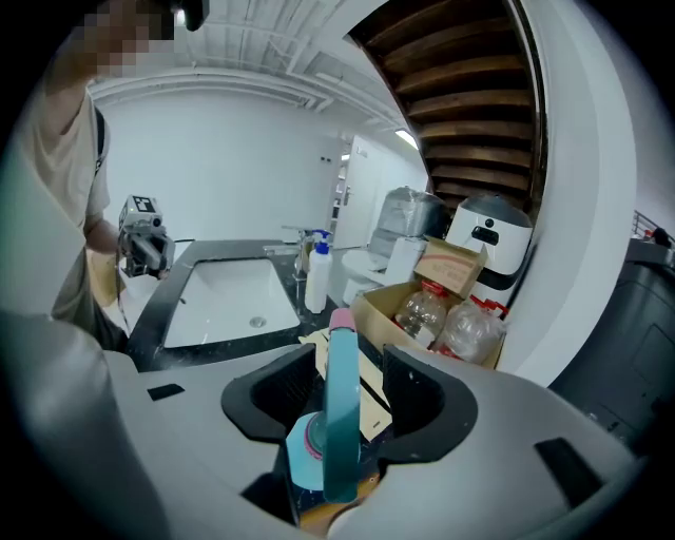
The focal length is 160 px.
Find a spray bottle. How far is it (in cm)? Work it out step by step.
Position in the image: (320, 257)
Edges: (313, 312), (324, 230)
Apparent size = sqrt((324 - 313)^2 + (312 - 230)^2) = 83 px
Physical size: about 19.5 cm
Distance from the camera = focal length * physical size / apparent size = 160 * 19.5 / 83 = 37.6 cm
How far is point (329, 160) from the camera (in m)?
2.262
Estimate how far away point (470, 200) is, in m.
0.816
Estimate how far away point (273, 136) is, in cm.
171.7
